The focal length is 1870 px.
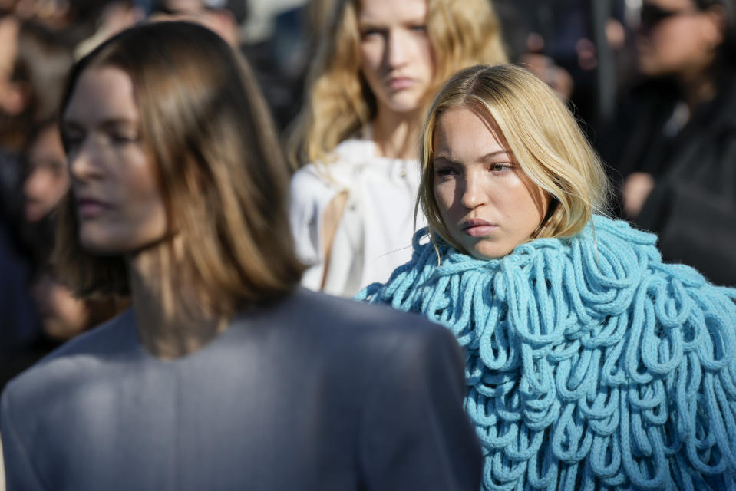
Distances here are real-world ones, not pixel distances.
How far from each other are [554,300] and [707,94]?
4.89 meters

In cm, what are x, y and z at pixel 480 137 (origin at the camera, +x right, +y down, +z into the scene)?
(25, -24, 414)

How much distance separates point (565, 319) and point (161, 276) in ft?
3.34

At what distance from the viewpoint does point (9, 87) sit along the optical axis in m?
10.0

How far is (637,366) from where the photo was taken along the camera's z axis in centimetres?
393

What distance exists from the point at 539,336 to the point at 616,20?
8.37m

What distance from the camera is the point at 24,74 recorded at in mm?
9984

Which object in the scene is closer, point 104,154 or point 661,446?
point 104,154

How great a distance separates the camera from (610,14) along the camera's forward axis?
38.5ft

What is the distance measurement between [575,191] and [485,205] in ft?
0.69

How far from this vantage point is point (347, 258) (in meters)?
6.20

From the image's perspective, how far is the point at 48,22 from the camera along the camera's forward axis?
1445cm

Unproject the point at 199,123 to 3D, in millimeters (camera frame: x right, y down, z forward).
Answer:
(-292, -210, 3223)

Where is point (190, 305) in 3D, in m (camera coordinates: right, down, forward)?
(-0.31, 0.11, 3.29)

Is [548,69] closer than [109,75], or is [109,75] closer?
[109,75]

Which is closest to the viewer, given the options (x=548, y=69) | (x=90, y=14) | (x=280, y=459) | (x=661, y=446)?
(x=280, y=459)

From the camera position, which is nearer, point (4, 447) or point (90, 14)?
point (4, 447)

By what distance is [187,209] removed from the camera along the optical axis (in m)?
3.25

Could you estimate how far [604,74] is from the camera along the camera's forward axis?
412 inches

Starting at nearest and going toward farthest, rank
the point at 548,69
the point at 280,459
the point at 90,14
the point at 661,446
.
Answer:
the point at 280,459 → the point at 661,446 → the point at 548,69 → the point at 90,14

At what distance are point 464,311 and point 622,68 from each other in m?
8.05

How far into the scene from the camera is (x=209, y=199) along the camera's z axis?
129 inches

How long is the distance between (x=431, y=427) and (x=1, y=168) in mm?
6907
